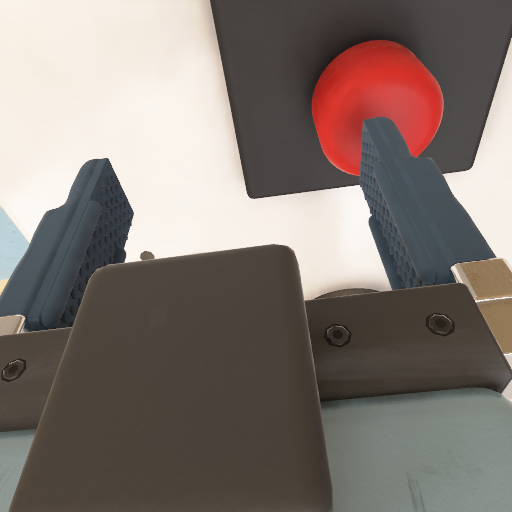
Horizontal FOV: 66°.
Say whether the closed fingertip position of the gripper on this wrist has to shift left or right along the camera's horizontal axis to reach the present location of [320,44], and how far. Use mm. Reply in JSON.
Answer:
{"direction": "right", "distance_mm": 35}

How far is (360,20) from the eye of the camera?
0.165 metres

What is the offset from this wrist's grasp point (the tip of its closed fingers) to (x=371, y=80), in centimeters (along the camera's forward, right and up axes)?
(-0.5, 5.1, 3.3)

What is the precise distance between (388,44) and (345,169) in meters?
0.053

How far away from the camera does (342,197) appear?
0.834ft

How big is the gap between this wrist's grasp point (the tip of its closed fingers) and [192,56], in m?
0.076

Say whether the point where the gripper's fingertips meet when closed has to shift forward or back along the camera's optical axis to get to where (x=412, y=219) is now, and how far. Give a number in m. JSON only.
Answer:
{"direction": "back", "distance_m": 0.053}

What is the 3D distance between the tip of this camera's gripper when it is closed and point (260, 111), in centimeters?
5.4

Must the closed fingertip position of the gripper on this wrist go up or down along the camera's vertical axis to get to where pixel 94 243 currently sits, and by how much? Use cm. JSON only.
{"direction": "down", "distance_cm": 3.0}

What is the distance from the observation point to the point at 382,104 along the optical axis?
15.4 cm

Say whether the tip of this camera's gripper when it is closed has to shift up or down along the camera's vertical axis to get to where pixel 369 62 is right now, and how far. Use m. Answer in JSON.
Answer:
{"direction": "up", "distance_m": 0.041}

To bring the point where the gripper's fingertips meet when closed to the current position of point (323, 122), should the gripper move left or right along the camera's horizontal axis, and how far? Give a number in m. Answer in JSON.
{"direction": "right", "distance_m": 0.035}

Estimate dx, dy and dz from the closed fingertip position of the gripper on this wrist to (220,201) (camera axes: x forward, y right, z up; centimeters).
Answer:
(9.9, -1.6, 0.1)

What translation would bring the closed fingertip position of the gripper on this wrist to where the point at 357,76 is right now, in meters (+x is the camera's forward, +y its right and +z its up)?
(-0.003, 0.046, 0.035)

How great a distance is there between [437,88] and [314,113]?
51 millimetres

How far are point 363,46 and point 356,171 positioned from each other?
5.1 cm

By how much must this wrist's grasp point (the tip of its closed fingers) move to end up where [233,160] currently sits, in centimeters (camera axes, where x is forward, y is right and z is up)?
(7.8, -0.7, 2.3)

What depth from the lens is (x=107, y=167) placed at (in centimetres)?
14.6

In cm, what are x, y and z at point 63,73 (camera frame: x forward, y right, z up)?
(19.4, -9.5, 9.0)

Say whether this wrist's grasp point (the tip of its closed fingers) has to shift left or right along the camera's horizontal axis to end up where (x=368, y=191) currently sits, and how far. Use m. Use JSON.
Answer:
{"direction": "right", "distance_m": 0.048}
